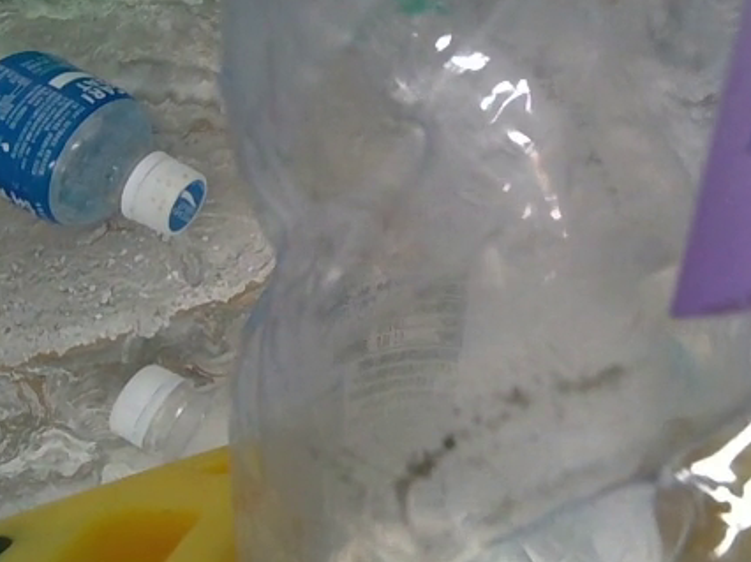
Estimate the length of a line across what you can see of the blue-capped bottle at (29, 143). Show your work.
True size ≈ 5.9 cm
Endpoints: (3, 195), (69, 64)
Apparent size = sqrt((69 - 3)^2 + (195 - 64)^2) = 147 px
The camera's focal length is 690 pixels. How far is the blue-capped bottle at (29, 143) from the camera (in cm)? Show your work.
Depth = focal length * true size / apparent size = 690 * 5.9 / 147 = 27.7 cm
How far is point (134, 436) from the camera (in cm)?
26.8
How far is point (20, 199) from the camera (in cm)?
27.7
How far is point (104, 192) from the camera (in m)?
0.29
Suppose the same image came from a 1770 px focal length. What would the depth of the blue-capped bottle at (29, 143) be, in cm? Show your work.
Depth = focal length * true size / apparent size = 1770 * 5.9 / 147 = 71.0 cm
